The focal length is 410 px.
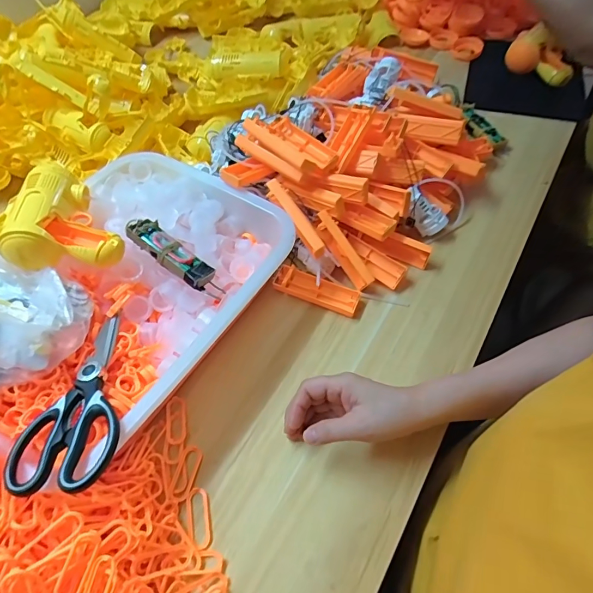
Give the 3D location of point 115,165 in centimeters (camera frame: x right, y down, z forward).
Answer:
(-24.5, -17.7, 55.9)

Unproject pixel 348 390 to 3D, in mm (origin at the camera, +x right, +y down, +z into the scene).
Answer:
(50, 90, 395)

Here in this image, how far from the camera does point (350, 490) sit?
16.34 inches

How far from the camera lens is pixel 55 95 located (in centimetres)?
63.1

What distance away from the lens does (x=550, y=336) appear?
1.393ft

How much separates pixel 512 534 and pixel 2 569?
359 mm

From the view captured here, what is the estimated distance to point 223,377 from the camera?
0.495 meters

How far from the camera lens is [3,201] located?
2.216 ft

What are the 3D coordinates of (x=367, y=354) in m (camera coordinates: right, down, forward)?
(0.085, 0.069, 0.494)

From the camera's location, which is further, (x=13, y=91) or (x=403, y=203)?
(x=13, y=91)

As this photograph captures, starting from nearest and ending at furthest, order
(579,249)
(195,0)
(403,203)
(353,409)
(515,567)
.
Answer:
(515,567)
(353,409)
(403,203)
(579,249)
(195,0)

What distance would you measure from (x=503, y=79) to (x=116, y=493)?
87.6 centimetres

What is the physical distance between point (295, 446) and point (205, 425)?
0.102 meters

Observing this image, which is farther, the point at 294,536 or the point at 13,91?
the point at 13,91

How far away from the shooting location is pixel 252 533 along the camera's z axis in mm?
394

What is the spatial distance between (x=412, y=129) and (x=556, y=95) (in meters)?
0.377

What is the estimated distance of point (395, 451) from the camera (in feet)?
1.395

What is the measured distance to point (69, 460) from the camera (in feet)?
1.099

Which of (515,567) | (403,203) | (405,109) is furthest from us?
(405,109)

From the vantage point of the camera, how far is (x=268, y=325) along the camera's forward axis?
53.0cm

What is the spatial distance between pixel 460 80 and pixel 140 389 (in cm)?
80.2

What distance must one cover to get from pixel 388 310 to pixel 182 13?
0.839 metres

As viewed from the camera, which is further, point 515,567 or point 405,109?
point 405,109
